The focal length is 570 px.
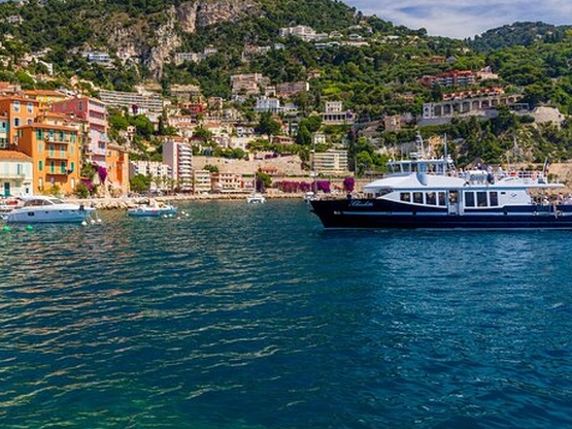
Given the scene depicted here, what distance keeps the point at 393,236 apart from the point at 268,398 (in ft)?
84.4

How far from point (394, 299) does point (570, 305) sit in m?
4.48

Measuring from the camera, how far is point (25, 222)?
1611 inches

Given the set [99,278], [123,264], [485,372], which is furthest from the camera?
[123,264]

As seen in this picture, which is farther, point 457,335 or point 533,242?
point 533,242

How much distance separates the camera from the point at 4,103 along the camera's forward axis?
215 feet

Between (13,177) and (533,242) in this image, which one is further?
(13,177)

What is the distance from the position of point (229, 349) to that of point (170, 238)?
74.2 ft

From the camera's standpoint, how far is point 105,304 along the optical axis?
15.1m

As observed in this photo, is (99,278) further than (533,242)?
No

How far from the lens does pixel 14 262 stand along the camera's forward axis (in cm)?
2276

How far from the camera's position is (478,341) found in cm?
1219

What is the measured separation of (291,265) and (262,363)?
12.2m

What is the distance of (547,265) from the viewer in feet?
77.9

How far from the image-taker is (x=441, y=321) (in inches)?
548

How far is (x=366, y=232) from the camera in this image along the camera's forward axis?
3577 cm

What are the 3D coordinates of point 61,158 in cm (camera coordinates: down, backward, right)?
(-667, -6550, -2678)

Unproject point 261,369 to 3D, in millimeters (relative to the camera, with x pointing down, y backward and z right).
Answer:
(2721, -10106, -449)

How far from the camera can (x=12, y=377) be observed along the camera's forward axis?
9330 mm

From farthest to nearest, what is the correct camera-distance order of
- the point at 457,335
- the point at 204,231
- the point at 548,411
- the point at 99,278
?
the point at 204,231
the point at 99,278
the point at 457,335
the point at 548,411

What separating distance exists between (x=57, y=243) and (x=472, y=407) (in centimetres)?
2598

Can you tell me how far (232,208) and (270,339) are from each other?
64.0 metres

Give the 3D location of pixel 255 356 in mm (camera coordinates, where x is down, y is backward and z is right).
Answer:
(2676, -10859, -599)
